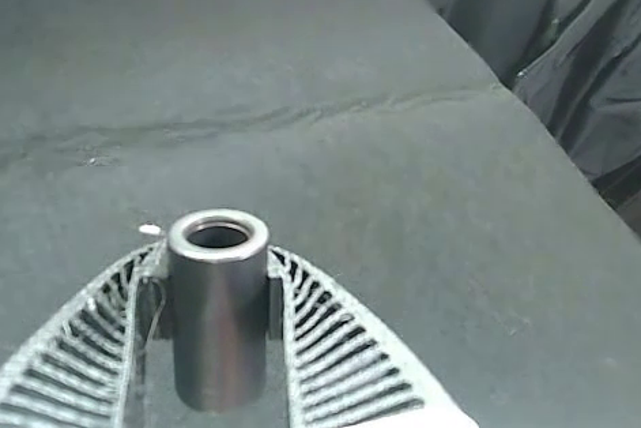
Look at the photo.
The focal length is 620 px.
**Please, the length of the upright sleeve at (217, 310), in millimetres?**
about 41 millimetres

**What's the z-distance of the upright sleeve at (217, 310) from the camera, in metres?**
about 0.118 metres

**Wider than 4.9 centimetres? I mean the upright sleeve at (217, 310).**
no

